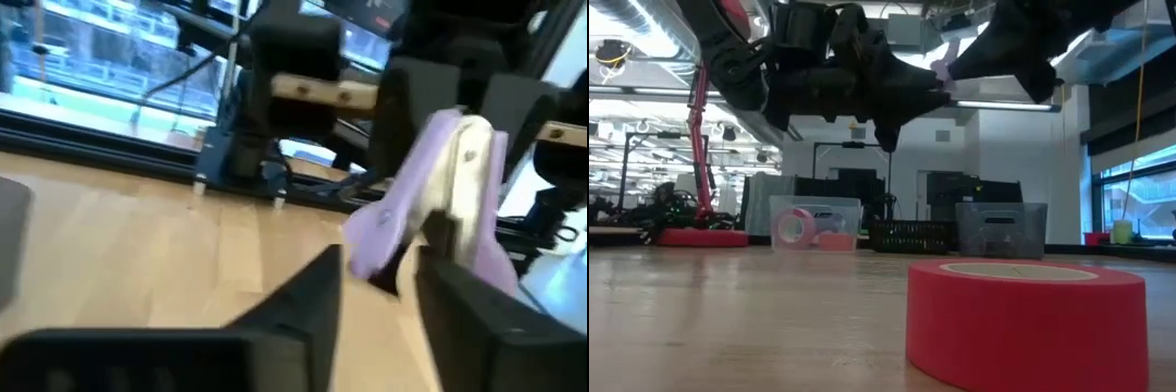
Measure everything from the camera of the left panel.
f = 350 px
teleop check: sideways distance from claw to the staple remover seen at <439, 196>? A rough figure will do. Right: 2 centimeters
